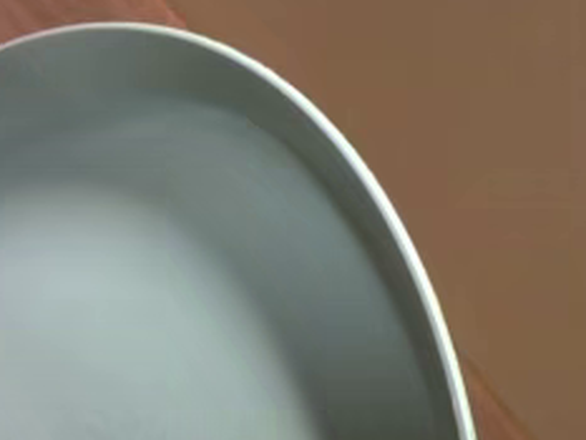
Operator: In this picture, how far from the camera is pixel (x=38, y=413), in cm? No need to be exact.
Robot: I'd estimate 17 cm.
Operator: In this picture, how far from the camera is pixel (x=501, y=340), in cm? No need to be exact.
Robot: I'd estimate 57 cm.
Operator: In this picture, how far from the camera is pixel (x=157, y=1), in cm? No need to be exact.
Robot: I'd estimate 53 cm.
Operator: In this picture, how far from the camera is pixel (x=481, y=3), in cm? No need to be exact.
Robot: I'd estimate 45 cm.
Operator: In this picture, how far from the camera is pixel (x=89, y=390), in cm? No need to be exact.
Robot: I'd estimate 17 cm.
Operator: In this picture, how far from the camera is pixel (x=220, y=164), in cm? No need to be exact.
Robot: I'd estimate 15 cm.
